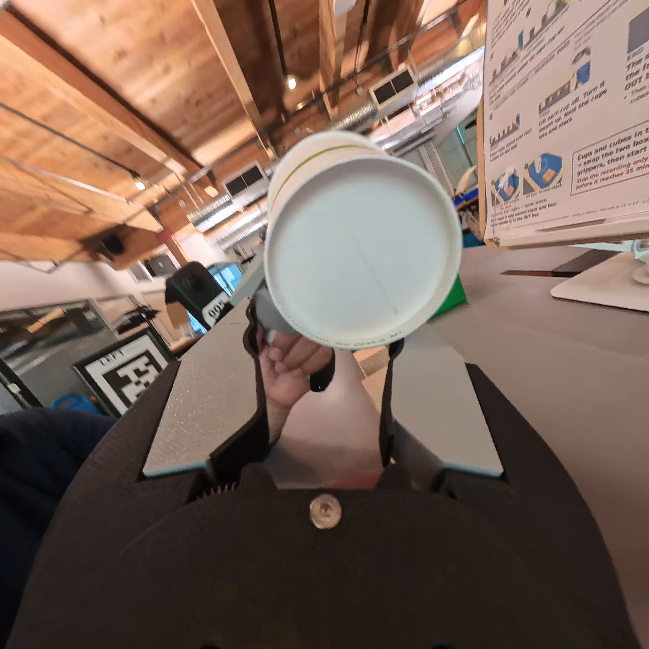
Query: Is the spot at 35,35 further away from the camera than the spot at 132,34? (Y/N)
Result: N
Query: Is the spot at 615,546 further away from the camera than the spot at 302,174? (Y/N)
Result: Y
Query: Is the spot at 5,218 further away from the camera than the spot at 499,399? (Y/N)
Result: Y
